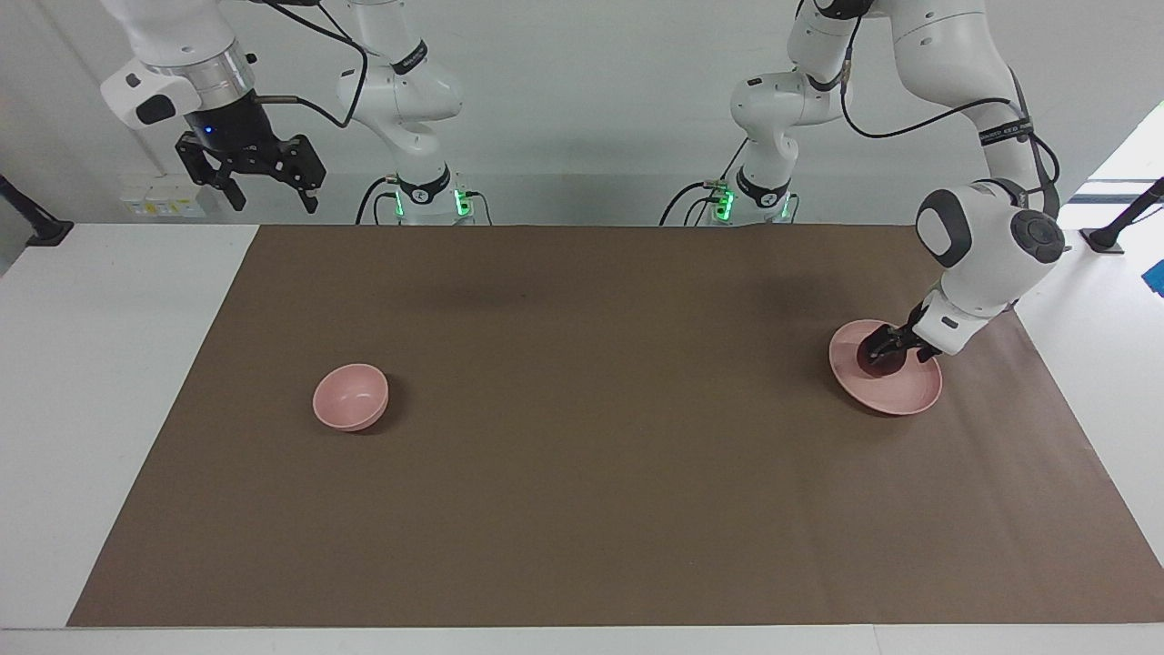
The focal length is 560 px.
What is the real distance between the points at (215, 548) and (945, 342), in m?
1.089
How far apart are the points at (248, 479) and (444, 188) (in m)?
0.739
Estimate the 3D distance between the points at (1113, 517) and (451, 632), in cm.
103.0
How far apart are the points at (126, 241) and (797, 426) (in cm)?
141.1
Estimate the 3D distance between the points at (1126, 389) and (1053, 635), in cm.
51.7
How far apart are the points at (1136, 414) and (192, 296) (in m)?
1.776
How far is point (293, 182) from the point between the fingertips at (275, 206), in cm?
6.9
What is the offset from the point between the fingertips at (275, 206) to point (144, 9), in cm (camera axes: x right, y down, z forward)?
2.0, -11.3, -23.9
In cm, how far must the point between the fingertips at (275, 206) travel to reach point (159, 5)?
26.7
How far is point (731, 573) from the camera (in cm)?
82.0
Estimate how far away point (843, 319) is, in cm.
109.1
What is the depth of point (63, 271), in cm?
114.3
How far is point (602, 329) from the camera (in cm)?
107.7
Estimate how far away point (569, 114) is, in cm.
173.3
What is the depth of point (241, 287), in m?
1.126
